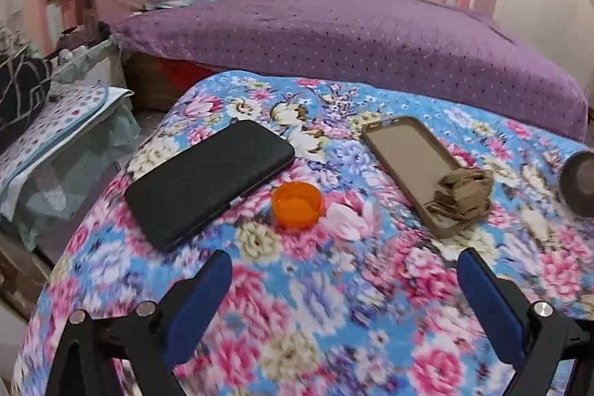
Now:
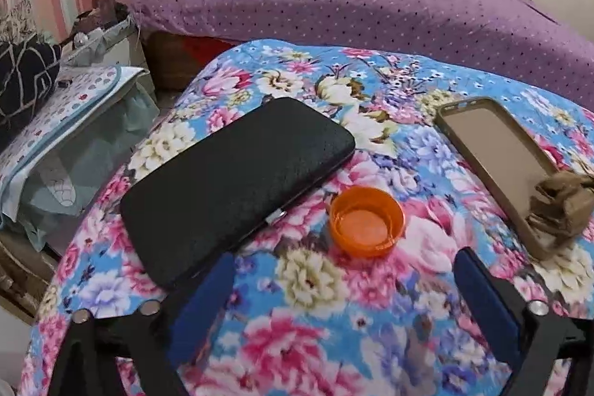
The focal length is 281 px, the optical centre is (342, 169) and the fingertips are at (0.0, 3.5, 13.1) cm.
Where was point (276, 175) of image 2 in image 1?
[238, 174]
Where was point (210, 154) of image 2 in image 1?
[191, 159]
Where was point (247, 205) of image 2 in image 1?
[217, 194]
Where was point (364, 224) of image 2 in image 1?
[296, 207]
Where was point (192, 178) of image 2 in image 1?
[178, 176]
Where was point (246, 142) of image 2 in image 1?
[217, 152]
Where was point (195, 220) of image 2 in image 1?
[181, 203]
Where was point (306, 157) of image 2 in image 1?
[259, 162]
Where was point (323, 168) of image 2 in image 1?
[270, 170]
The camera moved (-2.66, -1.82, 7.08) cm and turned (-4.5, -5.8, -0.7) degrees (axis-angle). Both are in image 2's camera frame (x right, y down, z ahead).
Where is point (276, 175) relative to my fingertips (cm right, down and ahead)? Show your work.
In image 1: (238, 174)
Lens distortion: small
Without the rotation = (238, 174) rotated by (4.5, 5.8, 0.7) degrees = (269, 151)
Shift in y = 151 - 175 = -24 px
Pixels from centre = 151 - 169 = -18 px
Depth = (focal length * move down - pixels from centre * move ahead) / shift = (281 * (-1.82) - (-18) * 7.08) / (-24) = (-511.42 - (-127.44)) / (-24) = -383.98 / (-24) = 16.0 cm
Right of the camera ~ -3.9 cm
Down from the camera ~ 0.4 cm
Offset = (right, down, depth) - fingertips = (-3.9, 0.4, 16.0) - (0.0, 3.5, 13.1) = (-3.9, -3.1, 2.9) cm
Between the fingers? no
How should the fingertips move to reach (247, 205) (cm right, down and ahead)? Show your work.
In image 1: (217, 194)
Lens distortion: small
Without the rotation = (217, 194) rotated by (4.5, 5.8, 0.7) degrees = (250, 170)
Shift in y = 170 - 205 = -35 px
Pixels from centre = 170 - 169 = 1 px
Depth = (focal length * move down - pixels from centre * move ahead) / shift = (281 * (-1.82) - 1 * 7.08) / (-35) = (-511.42 - 7.08) / (-35) = -518.5 / (-35) = 14.8 cm
Right of the camera ~ -5.3 cm
Down from the camera ~ 2.0 cm
Offset = (right, down, depth) - fingertips = (-5.3, 2.0, 14.8) - (0.0, 3.5, 13.1) = (-5.3, -1.5, 1.7) cm
Between the fingers? no
